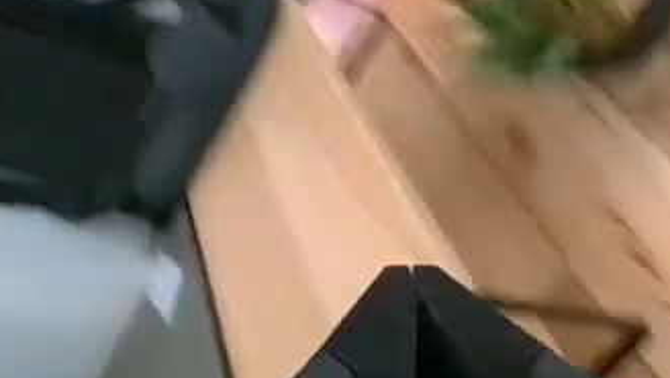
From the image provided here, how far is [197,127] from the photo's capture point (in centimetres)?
55.4

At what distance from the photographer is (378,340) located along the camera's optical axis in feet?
0.251

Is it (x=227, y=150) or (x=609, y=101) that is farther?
(x=227, y=150)

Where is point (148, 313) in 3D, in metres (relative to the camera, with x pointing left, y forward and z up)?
(0.934, 3.363, -0.625)

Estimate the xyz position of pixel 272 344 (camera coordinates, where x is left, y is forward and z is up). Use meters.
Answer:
(0.040, 0.433, -0.101)

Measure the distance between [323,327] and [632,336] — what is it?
0.595 feet

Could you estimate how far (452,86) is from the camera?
1.860 ft

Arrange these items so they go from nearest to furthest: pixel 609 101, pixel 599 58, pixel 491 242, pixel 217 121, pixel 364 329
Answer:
pixel 364 329 → pixel 599 58 → pixel 609 101 → pixel 491 242 → pixel 217 121

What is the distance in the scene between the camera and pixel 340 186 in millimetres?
407

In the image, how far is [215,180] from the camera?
0.566 meters

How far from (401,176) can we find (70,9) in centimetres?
64.5

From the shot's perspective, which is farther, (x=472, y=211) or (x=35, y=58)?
(x=35, y=58)

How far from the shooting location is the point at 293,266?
1.418ft

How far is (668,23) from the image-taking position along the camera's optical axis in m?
0.391

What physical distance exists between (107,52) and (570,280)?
2.214 feet

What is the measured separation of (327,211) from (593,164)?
0.586 ft

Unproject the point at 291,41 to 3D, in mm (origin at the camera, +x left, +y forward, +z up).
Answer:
(32, 499, 111)

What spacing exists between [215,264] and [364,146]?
19.6 centimetres

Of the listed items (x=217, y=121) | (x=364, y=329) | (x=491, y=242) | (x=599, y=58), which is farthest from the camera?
(x=217, y=121)

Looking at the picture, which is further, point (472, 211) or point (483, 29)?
point (472, 211)

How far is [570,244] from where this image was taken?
17.14 inches

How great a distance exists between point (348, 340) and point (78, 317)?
367.0cm

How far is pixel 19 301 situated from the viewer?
3289mm
